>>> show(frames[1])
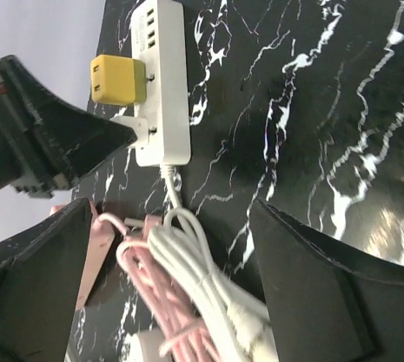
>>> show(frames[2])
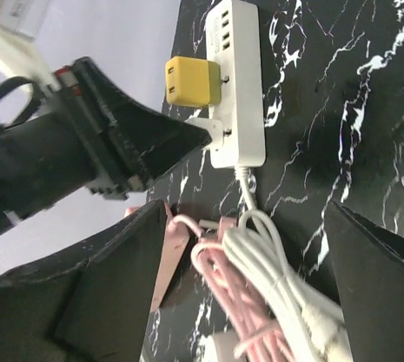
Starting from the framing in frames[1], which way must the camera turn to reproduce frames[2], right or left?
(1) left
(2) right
1
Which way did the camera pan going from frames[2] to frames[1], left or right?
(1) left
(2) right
2
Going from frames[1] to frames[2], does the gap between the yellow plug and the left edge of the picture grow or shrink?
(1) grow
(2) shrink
1
